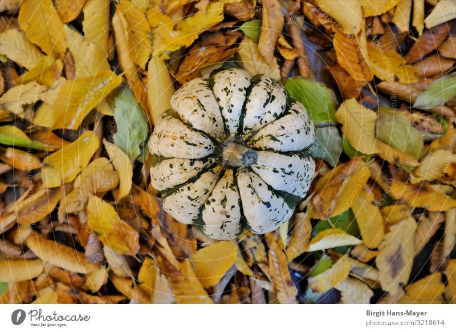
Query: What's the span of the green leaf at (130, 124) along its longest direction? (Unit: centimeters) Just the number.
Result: 7.0
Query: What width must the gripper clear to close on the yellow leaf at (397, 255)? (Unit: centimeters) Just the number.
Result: 3.1
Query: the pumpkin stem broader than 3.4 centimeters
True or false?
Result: False.
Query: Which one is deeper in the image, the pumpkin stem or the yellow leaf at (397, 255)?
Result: yellow leaf
